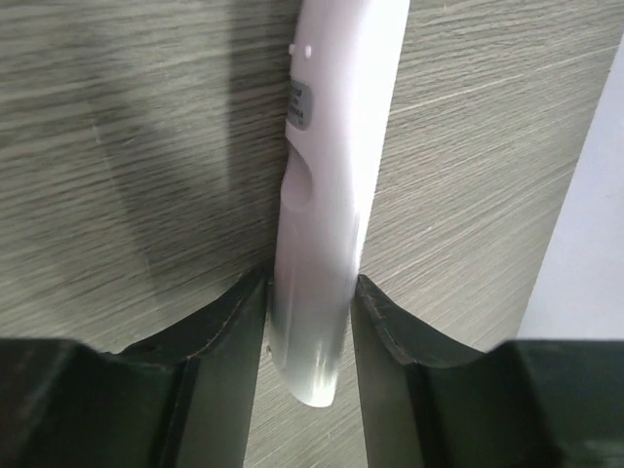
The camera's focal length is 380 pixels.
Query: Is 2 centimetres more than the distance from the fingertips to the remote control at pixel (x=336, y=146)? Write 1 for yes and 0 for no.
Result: 0
